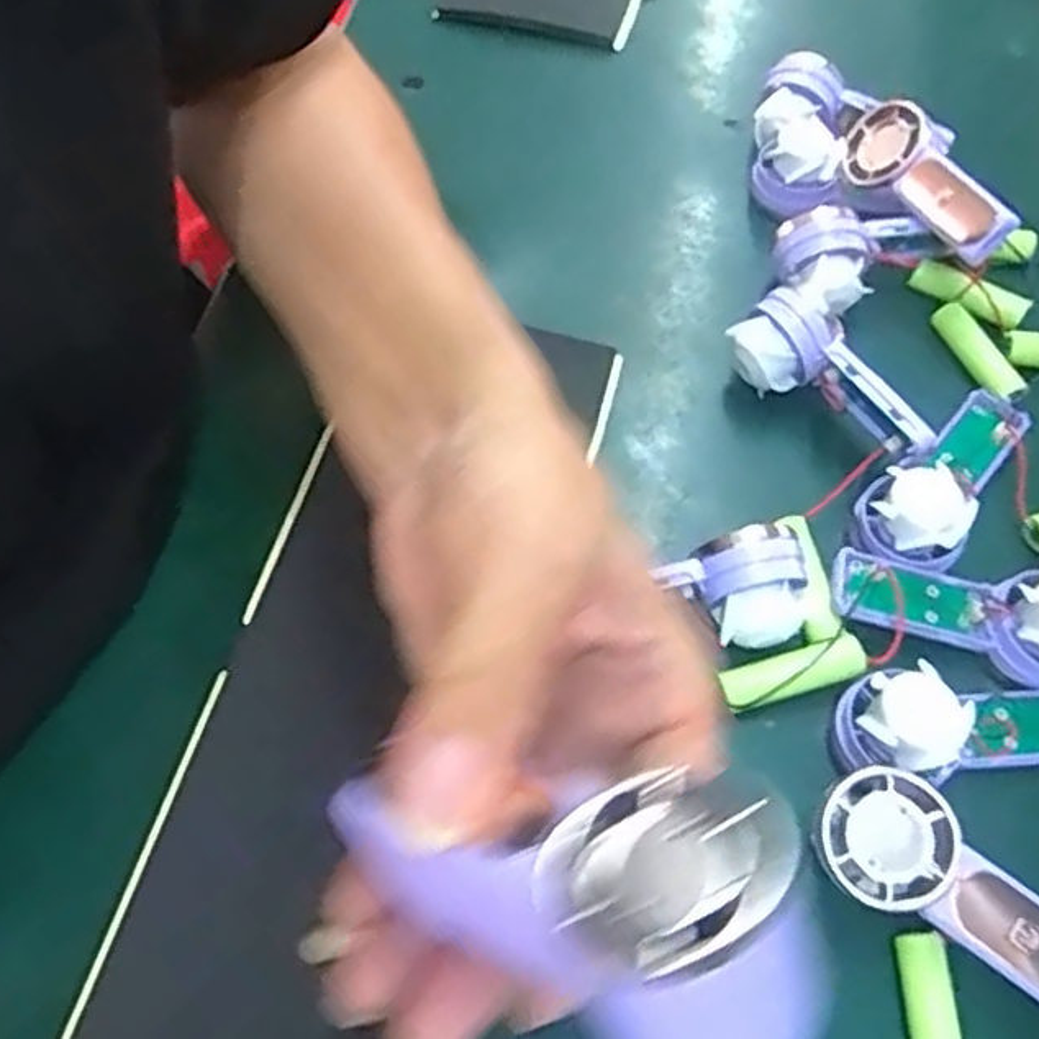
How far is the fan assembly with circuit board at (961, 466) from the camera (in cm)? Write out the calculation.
Opposite edges: (982, 390), (891, 557)
True size ~ 7.2 cm
Size in the image = sqrt((982 - 891)**2 + (557 - 390)**2) = 190 px
Focal length ~ 980 px
Distance = focal length * true size / size in the image = 980 * 7.2 / 190 = 37.1 cm
